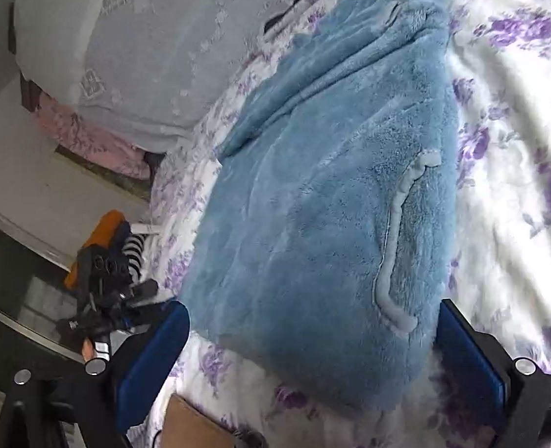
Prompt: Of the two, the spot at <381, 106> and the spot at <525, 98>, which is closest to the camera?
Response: spot at <525, 98>

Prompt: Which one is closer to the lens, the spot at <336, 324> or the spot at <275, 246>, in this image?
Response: spot at <336, 324>

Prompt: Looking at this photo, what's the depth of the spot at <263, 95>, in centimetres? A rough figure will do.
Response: 41

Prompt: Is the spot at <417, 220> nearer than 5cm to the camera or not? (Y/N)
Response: N

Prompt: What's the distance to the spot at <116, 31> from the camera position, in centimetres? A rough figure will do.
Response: 77

